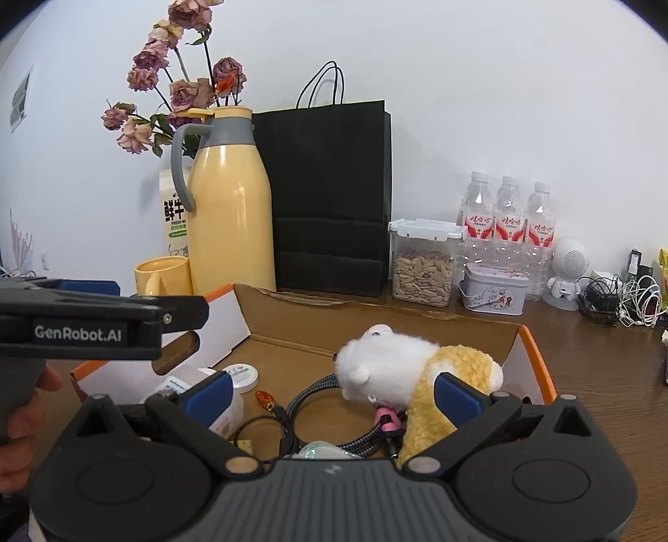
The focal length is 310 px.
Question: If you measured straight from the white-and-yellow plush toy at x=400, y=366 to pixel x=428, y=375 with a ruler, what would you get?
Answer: 0.021 meters

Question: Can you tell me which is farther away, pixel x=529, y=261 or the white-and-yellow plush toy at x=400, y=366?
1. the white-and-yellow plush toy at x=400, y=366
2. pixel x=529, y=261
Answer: 2

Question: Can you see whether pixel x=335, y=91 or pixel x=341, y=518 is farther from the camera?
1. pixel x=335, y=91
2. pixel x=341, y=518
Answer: 1

